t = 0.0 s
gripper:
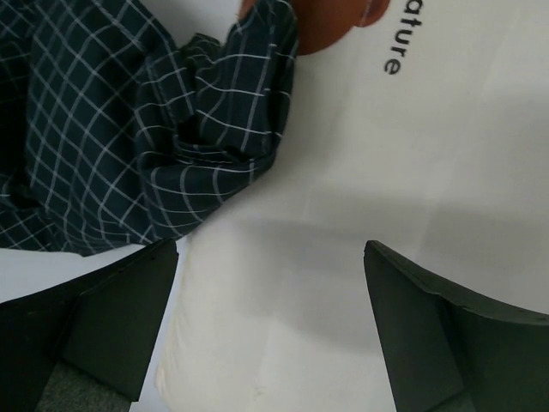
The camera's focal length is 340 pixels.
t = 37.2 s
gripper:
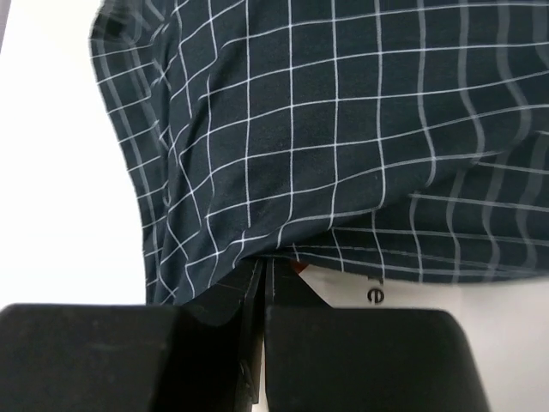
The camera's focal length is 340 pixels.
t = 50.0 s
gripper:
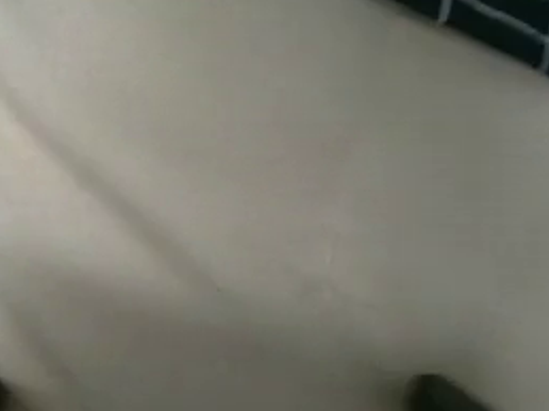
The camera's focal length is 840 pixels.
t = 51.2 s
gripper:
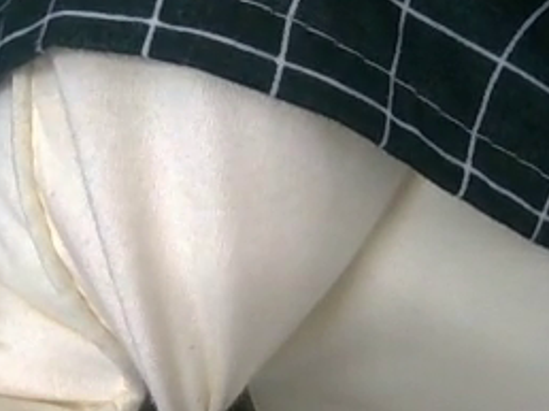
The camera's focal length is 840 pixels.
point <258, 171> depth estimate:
15.6 cm
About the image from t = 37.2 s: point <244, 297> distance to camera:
8.4 cm
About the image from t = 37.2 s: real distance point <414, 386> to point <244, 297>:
5.9 cm
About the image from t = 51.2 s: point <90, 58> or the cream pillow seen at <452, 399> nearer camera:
point <90, 58>
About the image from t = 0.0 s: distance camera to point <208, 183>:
18.2 cm
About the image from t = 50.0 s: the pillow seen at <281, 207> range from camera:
14.2 cm
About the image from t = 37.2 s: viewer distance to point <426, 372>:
3.0 cm
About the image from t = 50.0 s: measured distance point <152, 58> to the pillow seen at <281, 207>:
3.2 cm
